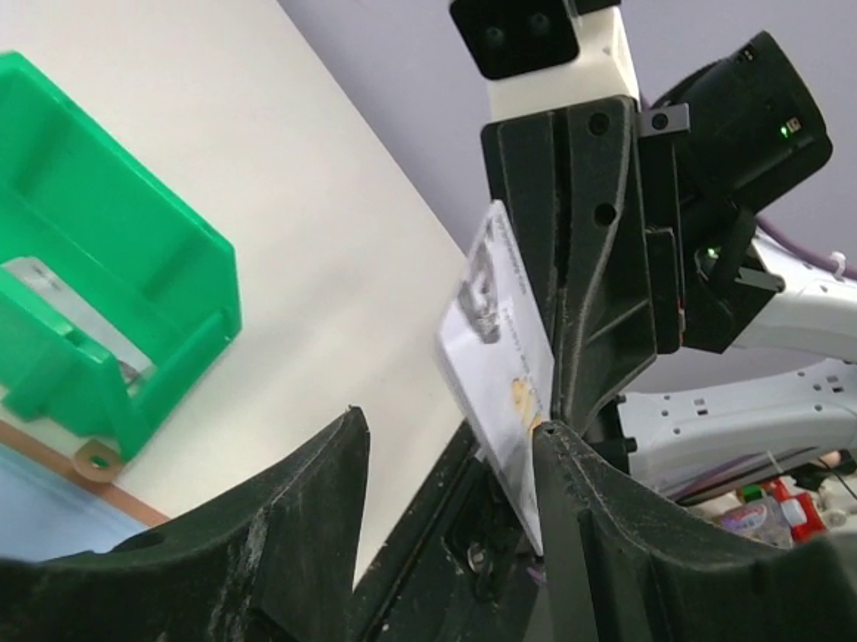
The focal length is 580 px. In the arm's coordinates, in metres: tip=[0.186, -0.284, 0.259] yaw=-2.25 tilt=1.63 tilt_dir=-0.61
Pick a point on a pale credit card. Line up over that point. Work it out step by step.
Pale credit card: pixel (496, 357)
Spot straight below the gripper: (451, 434)
Gap right in the picture ≈ -0.009 m (measured in the arm's xy plane; from this camera angle, the point appears right of the landing spot)
Gap up in the picture ≈ 0.004 m
Picture right, in the arm's axes = (cos(yaw), sin(yaw)) = (cos(-2.25), sin(-2.25)) = (-0.628, -0.778)
Picture up, in the arm's axes = (-sin(yaw), cos(yaw)) = (0.778, -0.628)
Move = gap right × picture right + gap up × picture up = -0.009 × (-0.628, -0.778) + 0.004 × (0.778, -0.628) = (0.009, 0.004) m
Target = tip + move = (0.186, -0.284) + (0.009, 0.004) = (0.195, -0.280) m
Distance to move = √(0.009² + 0.004²) = 0.010 m
Lined up to begin with (within 0.02 m)? 0.010 < 0.02, so yes
